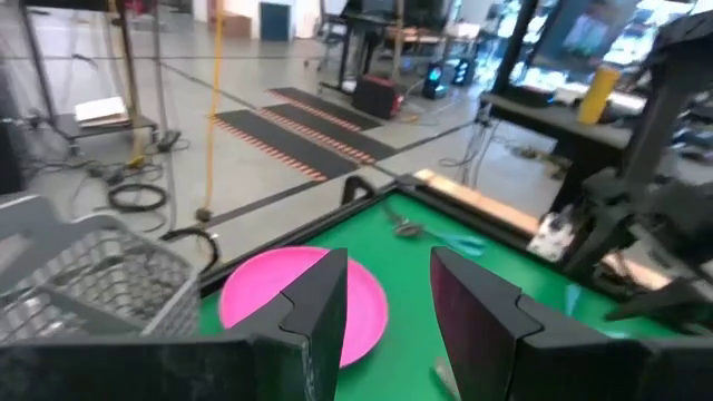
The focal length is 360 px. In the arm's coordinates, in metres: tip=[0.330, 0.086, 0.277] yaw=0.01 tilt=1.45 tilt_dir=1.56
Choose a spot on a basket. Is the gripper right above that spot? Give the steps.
Basket: pixel (78, 277)
Going straight down, the gripper lands: below the picture
Offset right in the picture ≈ -0.205 m
Offset up in the picture ≈ 0.133 m
Picture right, in the arm's axes = (cos(yaw), sin(yaw)) = (cos(0.01), sin(0.01)) = (1.000, 0.010)
Picture up, in the arm's axes = (-sin(yaw), cos(yaw)) = (-0.010, 1.000)
Move = offset right × picture right + offset up × picture up = -0.205 × (1.000, 0.010) + 0.133 × (-0.010, 1.000) = (-0.206, 0.131) m
Goal = tip + move = (0.330, 0.086) + (-0.206, 0.131) = (0.124, 0.217) m
Distance to move = √((-0.206)² + 0.131²) = 0.244 m
Lined up (within 0.02 m)? 0.244 ≥ 0.02, so no
